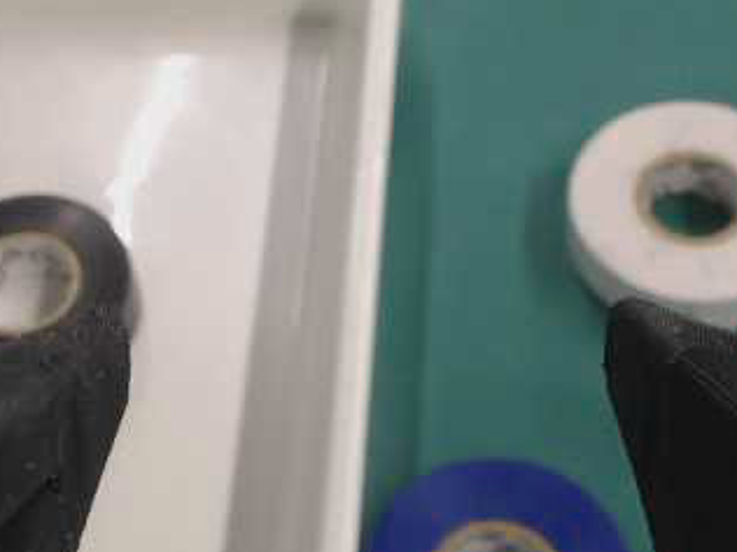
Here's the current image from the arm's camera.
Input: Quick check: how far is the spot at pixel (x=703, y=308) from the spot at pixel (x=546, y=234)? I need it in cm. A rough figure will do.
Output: 6 cm
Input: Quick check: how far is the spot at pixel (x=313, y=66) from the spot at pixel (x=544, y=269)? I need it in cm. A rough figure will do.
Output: 12 cm
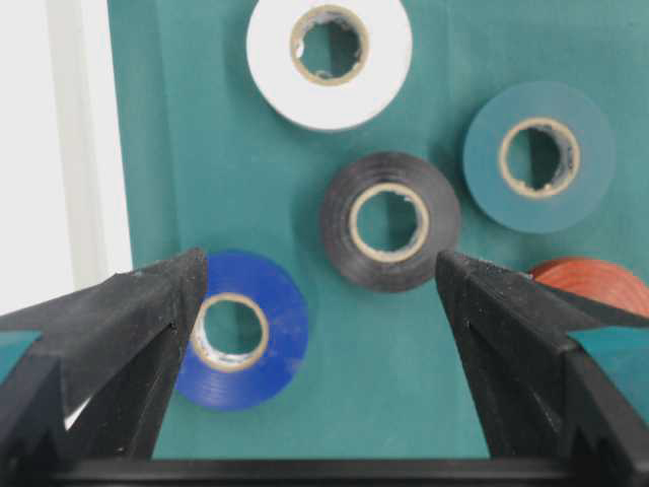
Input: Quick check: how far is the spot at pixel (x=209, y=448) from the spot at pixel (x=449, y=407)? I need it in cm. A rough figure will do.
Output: 12 cm
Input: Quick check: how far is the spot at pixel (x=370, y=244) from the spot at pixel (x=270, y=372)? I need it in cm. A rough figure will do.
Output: 8 cm
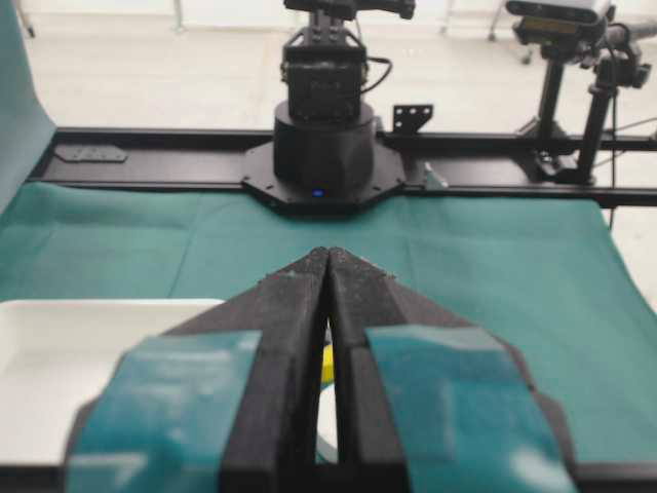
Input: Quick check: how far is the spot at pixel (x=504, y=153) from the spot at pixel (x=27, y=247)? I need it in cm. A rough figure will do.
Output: 65 cm
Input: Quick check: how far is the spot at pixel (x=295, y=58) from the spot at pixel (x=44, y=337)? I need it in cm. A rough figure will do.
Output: 40 cm
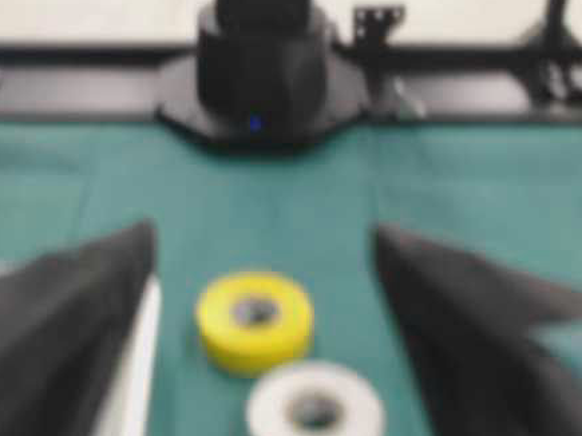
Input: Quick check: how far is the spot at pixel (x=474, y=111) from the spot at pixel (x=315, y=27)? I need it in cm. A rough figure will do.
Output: 19 cm
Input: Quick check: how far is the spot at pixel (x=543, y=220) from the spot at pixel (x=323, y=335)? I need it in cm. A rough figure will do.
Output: 23 cm
